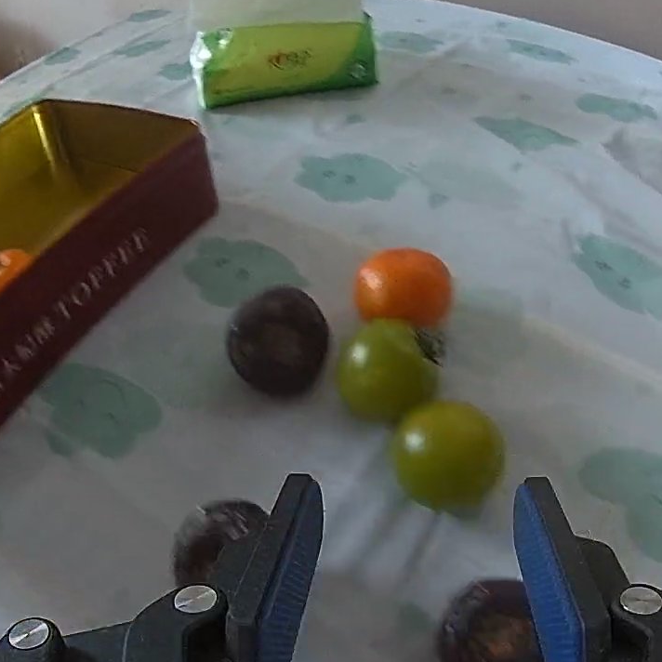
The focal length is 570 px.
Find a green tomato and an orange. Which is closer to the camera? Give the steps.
Green tomato: pixel (445, 443), depth ≈ 17.1 cm
Orange: pixel (399, 284), depth ≈ 22.0 cm
Depths: 17.1 < 22.0
Closer to the camera: green tomato
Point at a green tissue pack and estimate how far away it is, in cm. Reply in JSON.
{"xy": [280, 58], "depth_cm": 36.7}
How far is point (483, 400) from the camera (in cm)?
22.0
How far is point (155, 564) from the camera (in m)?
0.170
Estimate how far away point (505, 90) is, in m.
0.412
